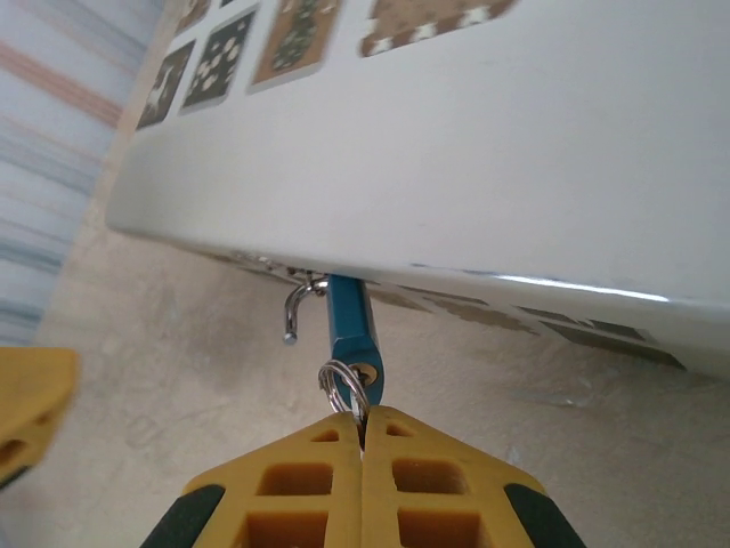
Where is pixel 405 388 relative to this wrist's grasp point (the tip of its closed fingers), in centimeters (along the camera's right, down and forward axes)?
(1.5, 1.0, 7.3)

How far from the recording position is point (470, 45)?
0.275ft

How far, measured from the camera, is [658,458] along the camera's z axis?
11.1cm

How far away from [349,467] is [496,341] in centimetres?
9.3

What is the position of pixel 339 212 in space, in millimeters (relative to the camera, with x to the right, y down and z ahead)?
(-5, -12, 96)

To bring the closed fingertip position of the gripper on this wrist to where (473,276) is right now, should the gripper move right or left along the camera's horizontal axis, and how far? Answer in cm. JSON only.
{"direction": "right", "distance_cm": 1.7}

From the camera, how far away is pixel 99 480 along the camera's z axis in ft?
1.00

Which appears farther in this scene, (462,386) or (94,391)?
(94,391)

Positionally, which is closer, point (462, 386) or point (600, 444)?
point (600, 444)

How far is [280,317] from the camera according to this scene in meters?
0.23

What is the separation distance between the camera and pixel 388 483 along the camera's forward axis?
6.5cm

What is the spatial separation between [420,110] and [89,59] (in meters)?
0.70

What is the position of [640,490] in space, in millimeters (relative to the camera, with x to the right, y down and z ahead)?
(70, 55, 112)

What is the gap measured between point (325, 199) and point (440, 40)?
40mm

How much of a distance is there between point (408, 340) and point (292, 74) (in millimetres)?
102

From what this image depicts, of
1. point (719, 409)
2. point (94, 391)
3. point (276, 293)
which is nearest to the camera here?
point (719, 409)

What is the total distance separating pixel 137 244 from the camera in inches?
15.67

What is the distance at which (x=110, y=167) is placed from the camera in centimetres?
54.8

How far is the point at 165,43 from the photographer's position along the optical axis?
1.840 ft

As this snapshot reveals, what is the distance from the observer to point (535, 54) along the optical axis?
0.07m

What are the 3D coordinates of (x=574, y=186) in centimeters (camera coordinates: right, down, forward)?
(3.0, -1.2, 6.4)

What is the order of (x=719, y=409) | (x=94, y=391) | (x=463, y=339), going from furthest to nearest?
(x=94, y=391) > (x=463, y=339) > (x=719, y=409)

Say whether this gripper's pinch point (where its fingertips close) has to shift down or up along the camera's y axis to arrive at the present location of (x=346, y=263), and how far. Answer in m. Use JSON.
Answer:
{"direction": "up", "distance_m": 0.036}

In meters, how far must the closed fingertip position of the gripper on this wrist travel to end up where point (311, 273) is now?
0.05

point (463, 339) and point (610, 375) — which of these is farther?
point (463, 339)

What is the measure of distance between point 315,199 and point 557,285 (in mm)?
59

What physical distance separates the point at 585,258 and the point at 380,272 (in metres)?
0.04
